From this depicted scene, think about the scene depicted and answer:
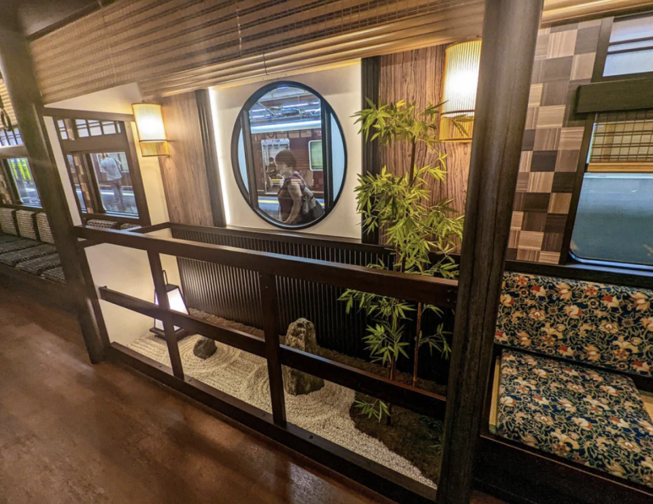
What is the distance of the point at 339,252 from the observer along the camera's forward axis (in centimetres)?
259

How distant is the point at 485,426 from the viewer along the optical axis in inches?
59.7

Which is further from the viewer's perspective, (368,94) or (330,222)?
(330,222)

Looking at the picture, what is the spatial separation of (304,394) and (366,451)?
0.71 meters

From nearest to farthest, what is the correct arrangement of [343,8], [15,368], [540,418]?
1. [343,8]
2. [540,418]
3. [15,368]

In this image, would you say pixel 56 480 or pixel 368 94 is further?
pixel 368 94

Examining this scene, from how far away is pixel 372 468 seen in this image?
1422 millimetres

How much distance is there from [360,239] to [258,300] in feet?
4.54

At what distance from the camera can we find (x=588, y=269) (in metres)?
1.79

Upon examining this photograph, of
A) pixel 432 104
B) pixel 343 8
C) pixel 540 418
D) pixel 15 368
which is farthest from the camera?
pixel 15 368

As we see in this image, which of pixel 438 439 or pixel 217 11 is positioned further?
pixel 438 439

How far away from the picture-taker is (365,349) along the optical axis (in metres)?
2.66

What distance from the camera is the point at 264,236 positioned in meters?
2.97

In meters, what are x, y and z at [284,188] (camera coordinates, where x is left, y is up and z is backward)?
(0.41, 0.62, -3.05)

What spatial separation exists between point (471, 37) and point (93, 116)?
2.77 meters

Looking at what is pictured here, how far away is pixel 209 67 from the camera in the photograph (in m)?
1.88

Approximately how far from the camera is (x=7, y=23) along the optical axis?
5.90 feet

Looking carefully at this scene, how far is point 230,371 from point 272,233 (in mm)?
1288

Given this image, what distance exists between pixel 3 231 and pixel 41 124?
4.83 m

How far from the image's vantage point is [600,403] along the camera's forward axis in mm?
1506

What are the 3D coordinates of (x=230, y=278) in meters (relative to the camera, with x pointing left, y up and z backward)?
(1.05, -0.29, -3.38)

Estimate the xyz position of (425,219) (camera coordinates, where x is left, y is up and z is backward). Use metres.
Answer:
(-0.58, 0.19, -1.84)

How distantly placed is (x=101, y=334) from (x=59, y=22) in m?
2.10
